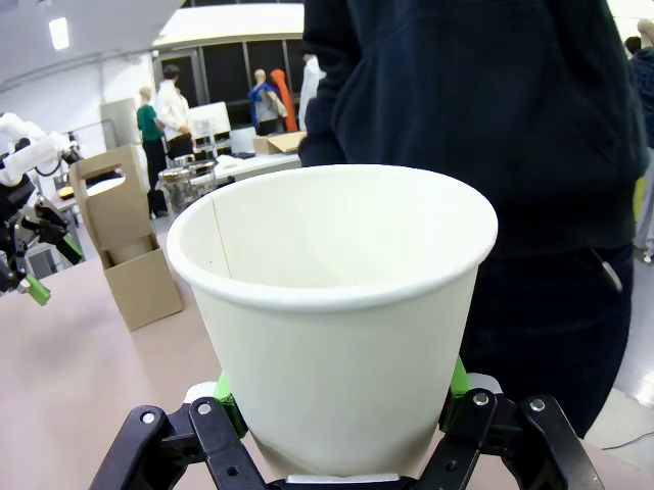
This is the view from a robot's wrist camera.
> I want to know how far the ceiling light located at x=57, y=34 is from the surface at x=155, y=299. (in inches) A rough figure will do. Digits only.
183
> Estimate the distance from the camera to the ceiling light located at x=57, y=34. (in inches) A rough figure will do. Digits only.
116
> Check the photo: how much farther is the surface at x=184, y=35 than the surface at x=67, y=448? (in inches) A rough figure will do. Digits only.
194
